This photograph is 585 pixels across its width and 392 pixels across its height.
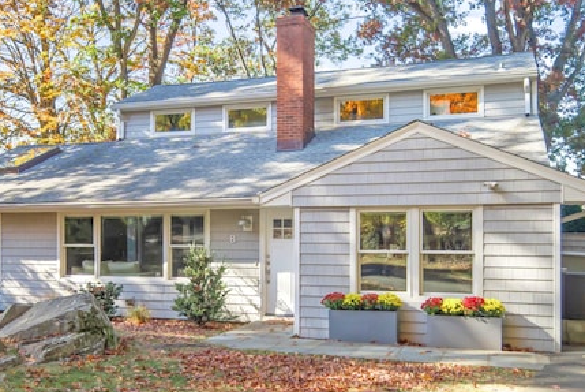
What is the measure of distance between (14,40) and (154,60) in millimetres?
5026

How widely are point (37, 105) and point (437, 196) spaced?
17.9 meters

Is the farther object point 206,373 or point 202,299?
point 202,299

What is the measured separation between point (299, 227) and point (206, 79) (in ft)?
57.1

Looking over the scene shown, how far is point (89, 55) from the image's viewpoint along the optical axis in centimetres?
2070

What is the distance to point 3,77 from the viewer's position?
2139cm

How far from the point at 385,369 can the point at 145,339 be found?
374 cm

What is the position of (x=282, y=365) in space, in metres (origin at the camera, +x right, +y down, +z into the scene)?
(-0.12, 2.13, 7.68)

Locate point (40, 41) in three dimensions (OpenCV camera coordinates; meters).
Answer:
(-9.38, -5.73, 22.40)

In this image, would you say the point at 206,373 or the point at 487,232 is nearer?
the point at 206,373

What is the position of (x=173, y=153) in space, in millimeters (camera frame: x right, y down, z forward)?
(-2817, -1001, 14413)

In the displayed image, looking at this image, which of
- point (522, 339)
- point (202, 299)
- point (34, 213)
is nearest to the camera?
point (522, 339)

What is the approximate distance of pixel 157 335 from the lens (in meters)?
9.62

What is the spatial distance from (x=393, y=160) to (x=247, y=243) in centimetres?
369

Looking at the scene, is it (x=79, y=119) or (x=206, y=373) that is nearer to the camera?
(x=206, y=373)

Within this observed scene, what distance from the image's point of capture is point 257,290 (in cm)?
1166

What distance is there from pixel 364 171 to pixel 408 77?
5598mm

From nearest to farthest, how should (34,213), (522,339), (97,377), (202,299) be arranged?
(97,377) < (522,339) < (202,299) < (34,213)

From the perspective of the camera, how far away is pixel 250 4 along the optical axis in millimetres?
26230

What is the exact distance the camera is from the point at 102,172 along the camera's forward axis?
1365 cm

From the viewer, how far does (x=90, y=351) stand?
771cm

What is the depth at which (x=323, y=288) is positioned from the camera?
9767 millimetres

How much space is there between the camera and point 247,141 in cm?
1442
